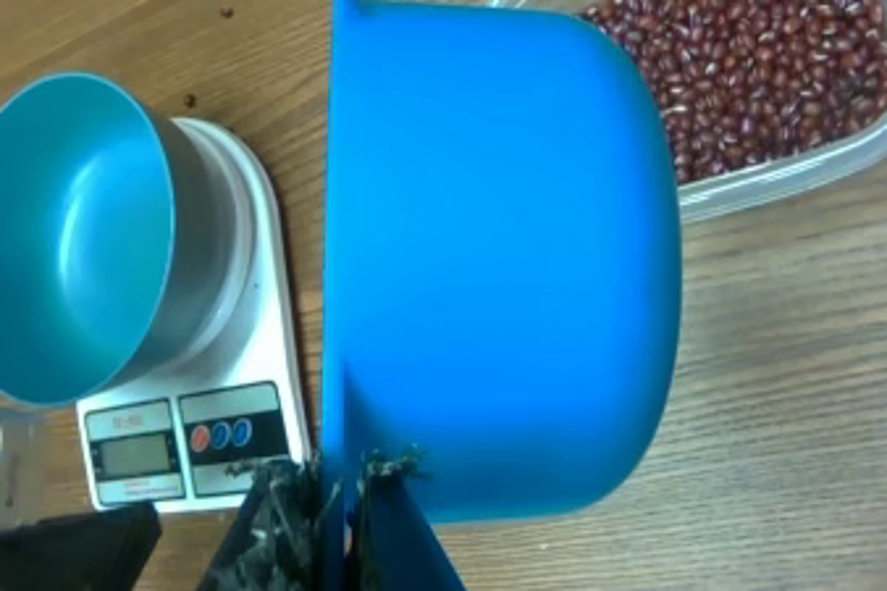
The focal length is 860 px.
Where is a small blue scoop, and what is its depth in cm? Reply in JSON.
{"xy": [502, 216], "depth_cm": 9.6}
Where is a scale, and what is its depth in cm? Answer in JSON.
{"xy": [206, 418], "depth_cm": 46.0}
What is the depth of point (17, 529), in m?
0.32
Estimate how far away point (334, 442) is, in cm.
8.9
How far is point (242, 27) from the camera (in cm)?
51.4
